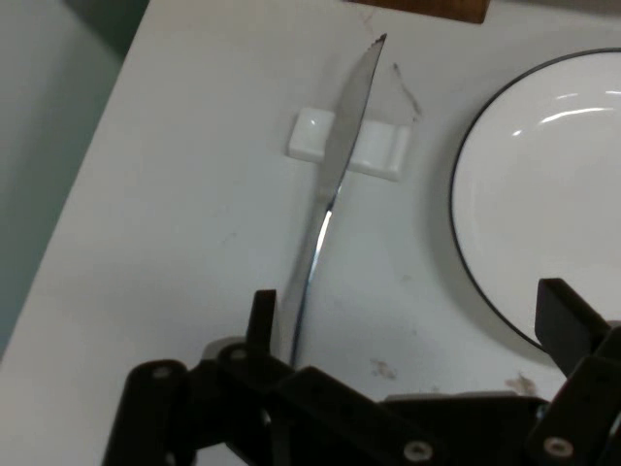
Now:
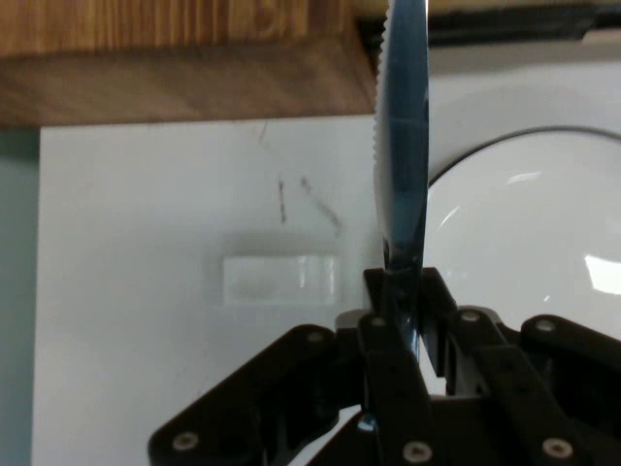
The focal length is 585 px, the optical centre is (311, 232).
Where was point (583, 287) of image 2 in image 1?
out of view
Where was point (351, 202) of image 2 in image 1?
[436, 94]
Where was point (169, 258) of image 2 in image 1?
[246, 105]
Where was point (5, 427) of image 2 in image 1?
[7, 271]
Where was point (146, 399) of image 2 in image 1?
[180, 225]
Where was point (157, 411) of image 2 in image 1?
[188, 238]
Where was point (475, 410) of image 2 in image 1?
on the gripper
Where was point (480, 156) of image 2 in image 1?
[578, 61]
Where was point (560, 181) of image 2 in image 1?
out of view
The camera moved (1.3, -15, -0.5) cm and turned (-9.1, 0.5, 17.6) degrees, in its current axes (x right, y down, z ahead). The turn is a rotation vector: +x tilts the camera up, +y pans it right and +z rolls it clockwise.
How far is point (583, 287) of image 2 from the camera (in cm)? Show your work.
In image 1: out of view, so can't triangulate
Depth ≈ 33.6 cm
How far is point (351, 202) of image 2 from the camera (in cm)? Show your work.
In image 1: (436, 94)
Lens distortion: small
Corrected for the turn = (436, 94) rotated by (9.1, -0.5, -17.6) degrees = (373, -40)
Disparity in y = -40 − 202 = -242 px
Pixels from centre = -40 − 232 = -272 px
Depth = (focal length × move down − pixels from centre × move ahead) / disparity = (585 × (-15) − (-272) × (-0.5)) / (-242) = (-8775 − 136) / (-242) = -8911 / (-242) = 36.8 cm
